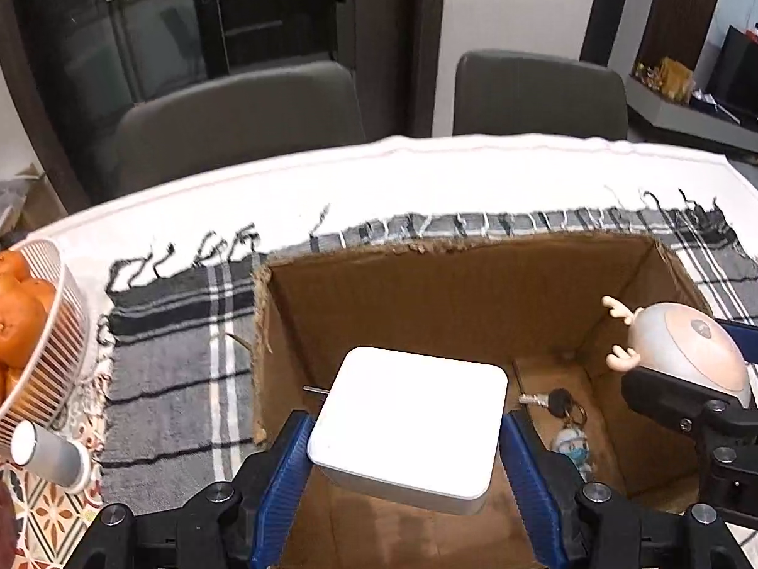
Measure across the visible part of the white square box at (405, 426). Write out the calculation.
Physical span ≈ 5.1 cm
Edges: (321, 412), (497, 443)
Span in the image = √((497 − 321)² + (443 − 412)²) = 179 px
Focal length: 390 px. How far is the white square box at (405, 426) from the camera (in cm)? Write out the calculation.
Depth = focal length × physical span / span in the image = 390 × 5.1 / 179 = 11.1 cm
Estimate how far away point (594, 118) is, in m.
0.586
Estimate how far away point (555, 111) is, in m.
0.567
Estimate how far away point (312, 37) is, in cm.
234.3
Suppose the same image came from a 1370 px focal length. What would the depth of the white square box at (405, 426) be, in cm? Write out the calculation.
Depth = focal length × physical span / span in the image = 1370 × 5.1 / 179 = 39.0 cm
